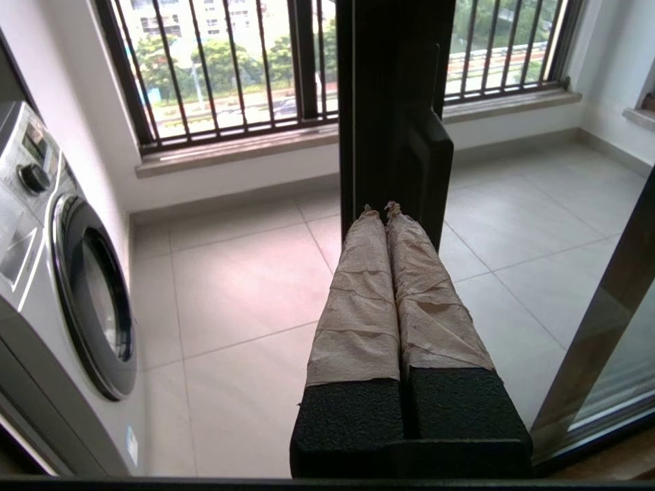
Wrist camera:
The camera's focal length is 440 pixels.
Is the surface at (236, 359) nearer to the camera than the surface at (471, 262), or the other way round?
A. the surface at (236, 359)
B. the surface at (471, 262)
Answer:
A.
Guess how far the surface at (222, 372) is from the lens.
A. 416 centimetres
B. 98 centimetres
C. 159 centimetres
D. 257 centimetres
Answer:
C.
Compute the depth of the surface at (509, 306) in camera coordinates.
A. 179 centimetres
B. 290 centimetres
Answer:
A.
